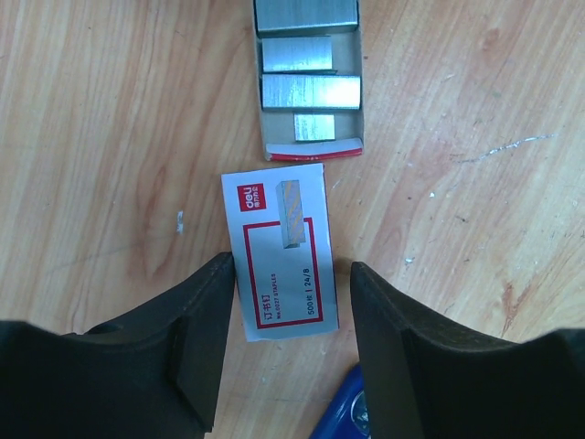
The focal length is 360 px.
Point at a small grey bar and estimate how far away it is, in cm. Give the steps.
Pixel: (302, 54)
Edges: (263, 55), (332, 53)
Span in pixels = sqrt((332 - 263)^2 + (55 - 53)^2) = 69 px
Real span ≈ 2.6 cm
Distance = focal length * real span / span in pixels = 360 * 2.6 / 69 = 13.6 cm
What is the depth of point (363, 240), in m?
0.15
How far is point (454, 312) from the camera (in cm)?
15.9
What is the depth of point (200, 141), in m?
0.14
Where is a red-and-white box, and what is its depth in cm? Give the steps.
Pixel: (275, 206)
Edges: (272, 169), (291, 337)
Span in pixels = sqrt((291 - 272)^2 + (337 - 169)^2) = 169 px
Real span ≈ 6.7 cm
Distance = focal length * real span / span in pixels = 360 * 6.7 / 169 = 14.3 cm
